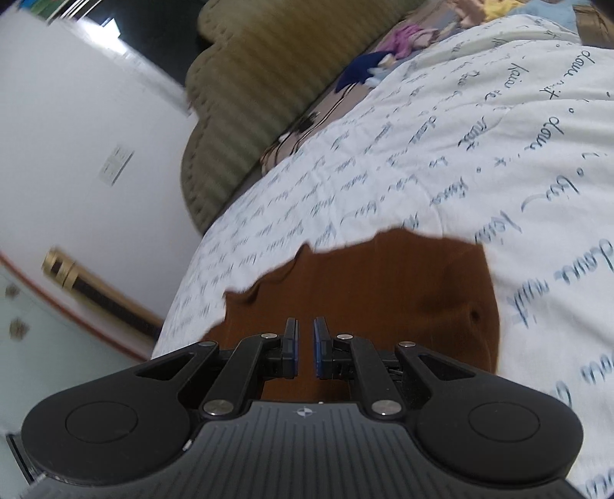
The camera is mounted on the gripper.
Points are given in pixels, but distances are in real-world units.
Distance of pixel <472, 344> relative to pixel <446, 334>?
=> 2.0 cm
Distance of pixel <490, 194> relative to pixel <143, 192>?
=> 125.5 cm
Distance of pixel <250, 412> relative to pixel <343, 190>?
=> 35.9 cm
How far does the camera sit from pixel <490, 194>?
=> 19.8 cm
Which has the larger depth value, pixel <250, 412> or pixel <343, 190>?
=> Pixel <343, 190>
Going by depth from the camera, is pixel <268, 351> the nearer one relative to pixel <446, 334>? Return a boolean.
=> True
